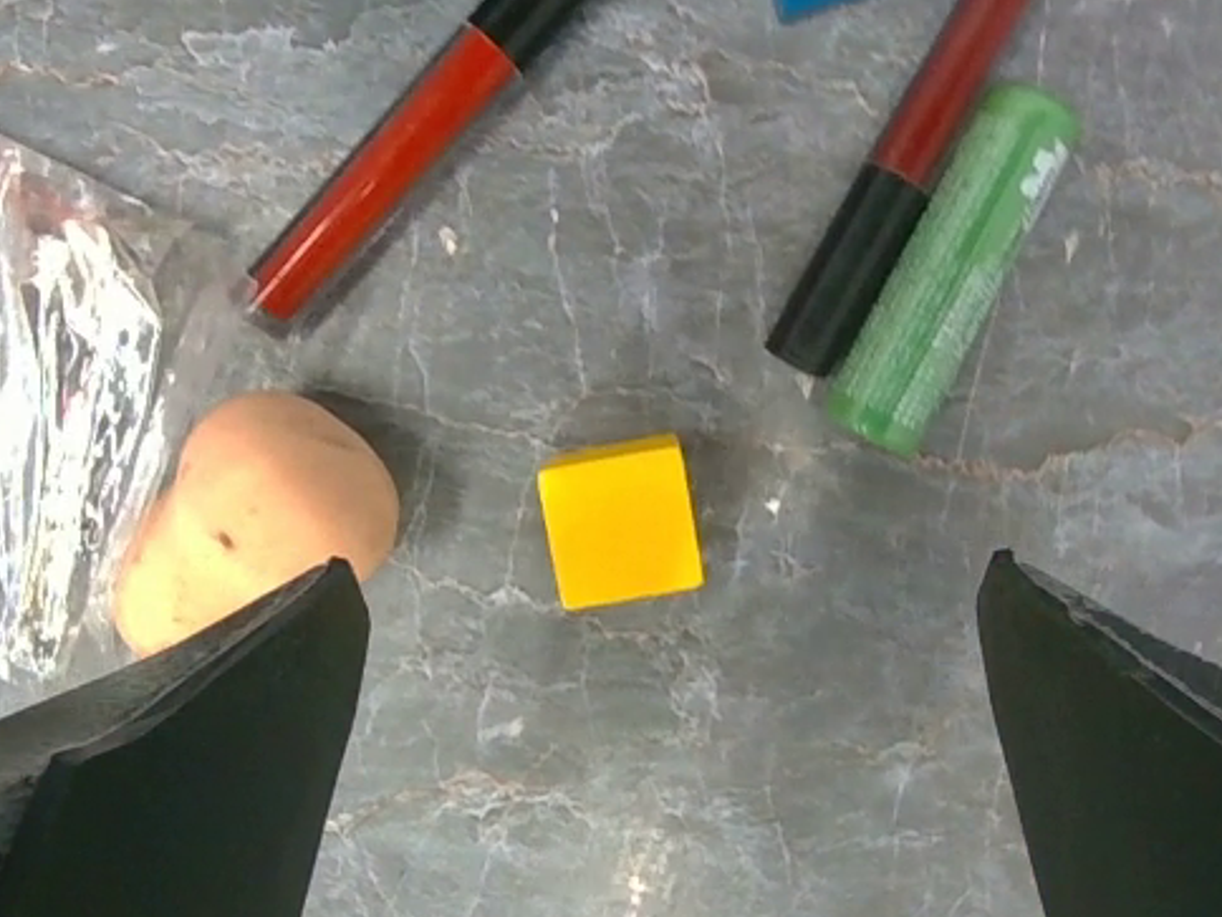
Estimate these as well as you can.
### quick one: does the yellow block located at (619, 521) move right or left to get to the green tube located at (953, 271)?
right

### What is the camera-frame offset (left/right, up/down, forward/back) of the dark red tube located at (932, 107) relative to the peach sponge located at (253, 516)?
right: 11 cm / up: 7 cm / forward: 2 cm

### Do you think the yellow block located at (619, 521) is too wide for the gripper fingers if they open to 4 cm?
no

### in the photo, does the dark red tube located at (932, 107) have to go down or up to get to the green tube located at (953, 271)?
down

### where is the yellow block located at (619, 521) relative to the red lip tube located at (453, 94) in camera left/right, up/down, forward/back terms?
right: 3 cm / down: 7 cm / back: 0 cm

